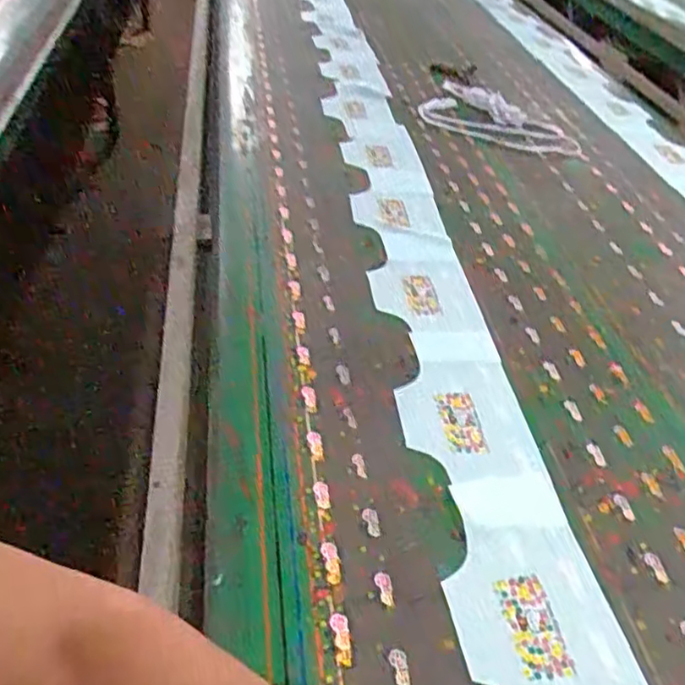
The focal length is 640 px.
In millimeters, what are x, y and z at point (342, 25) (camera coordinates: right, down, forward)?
(1, -1040, 2109)

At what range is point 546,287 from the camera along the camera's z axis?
1073mm

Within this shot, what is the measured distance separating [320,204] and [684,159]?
88.6 centimetres

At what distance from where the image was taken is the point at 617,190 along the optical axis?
1.37 metres

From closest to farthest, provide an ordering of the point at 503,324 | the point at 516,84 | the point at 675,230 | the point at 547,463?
the point at 547,463
the point at 503,324
the point at 675,230
the point at 516,84

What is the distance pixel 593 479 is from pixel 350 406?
12.32 inches

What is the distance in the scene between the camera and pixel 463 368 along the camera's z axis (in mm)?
910

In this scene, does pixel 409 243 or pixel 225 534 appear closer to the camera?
pixel 225 534

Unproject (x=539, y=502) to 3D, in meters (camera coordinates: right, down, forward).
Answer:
(0.231, 0.189, 0.755)

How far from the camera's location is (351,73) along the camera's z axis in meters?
1.64

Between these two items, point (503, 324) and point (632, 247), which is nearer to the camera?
point (503, 324)

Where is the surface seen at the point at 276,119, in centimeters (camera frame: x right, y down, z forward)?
(-15.2, -51.1, 147.2)

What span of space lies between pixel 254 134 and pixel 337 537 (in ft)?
3.04

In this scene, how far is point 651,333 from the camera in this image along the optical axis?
1015 millimetres

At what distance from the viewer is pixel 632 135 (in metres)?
1.59

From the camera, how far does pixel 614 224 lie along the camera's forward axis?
4.184 feet

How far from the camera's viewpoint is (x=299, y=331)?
941 mm

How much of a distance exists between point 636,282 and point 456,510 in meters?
0.62

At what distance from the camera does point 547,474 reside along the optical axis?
0.79 metres

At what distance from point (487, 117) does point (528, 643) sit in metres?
1.32

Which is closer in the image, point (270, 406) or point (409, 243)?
point (270, 406)

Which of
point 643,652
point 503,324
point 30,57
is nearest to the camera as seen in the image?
point 643,652

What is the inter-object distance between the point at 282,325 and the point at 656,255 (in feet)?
2.42
